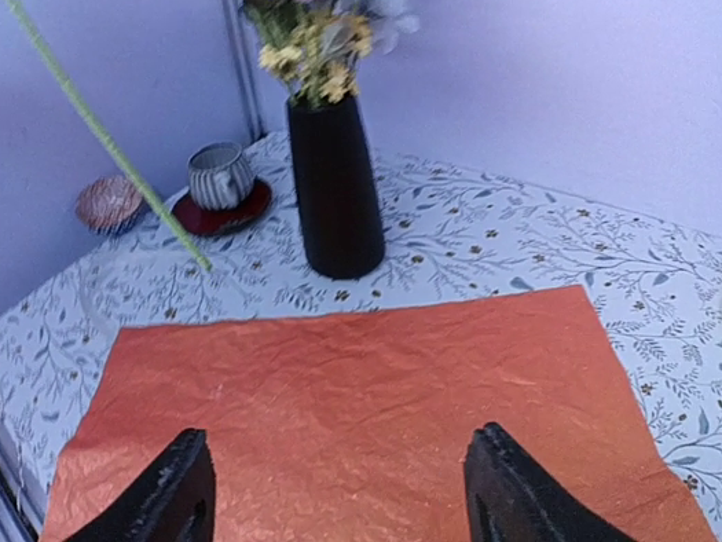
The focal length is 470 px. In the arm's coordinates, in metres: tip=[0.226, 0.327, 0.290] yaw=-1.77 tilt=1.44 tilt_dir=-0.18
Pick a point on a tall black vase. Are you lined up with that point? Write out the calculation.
Tall black vase: pixel (341, 227)
Where the gripper would land if lowered straight down: below the image
Error right in the image ≈ -0.021 m
Error up in the image ≈ 0.368 m
Image right, in the arm's axes = (cos(yaw), sin(yaw)) = (cos(-1.77), sin(-1.77)) = (-0.198, -0.980)
Image up, in the arm's axes = (-sin(yaw), cos(yaw)) = (0.980, -0.198)
Move = error right × image right + error up × image up = -0.021 × (-0.198, -0.980) + 0.368 × (0.980, -0.198) = (0.365, -0.052) m
Goal = tip + move = (0.226, 0.327) + (0.365, -0.052) = (0.591, 0.275) m
Distance to move = √(0.365² + (-0.052)²) = 0.369 m
Lined up (within 0.02 m)? 0.369 ≥ 0.02, so no
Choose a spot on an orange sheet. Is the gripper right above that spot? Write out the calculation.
Orange sheet: pixel (341, 418)
Where the gripper would land if lowered straight down: below the image
Error right in the image ≈ -0.035 m
Error up in the image ≈ 0.181 m
Image right, in the arm's axes = (cos(yaw), sin(yaw)) = (cos(-1.77), sin(-1.77)) = (-0.198, -0.980)
Image up, in the arm's axes = (-sin(yaw), cos(yaw)) = (0.980, -0.198)
Move = error right × image right + error up × image up = -0.035 × (-0.198, -0.980) + 0.181 × (0.980, -0.198) = (0.184, -0.002) m
Goal = tip + move = (0.226, 0.327) + (0.184, -0.002) = (0.410, 0.325) m
Distance to move = √(0.184² + (-0.002)²) = 0.184 m
Lined up (within 0.02 m)? 0.184 ≥ 0.02, so no
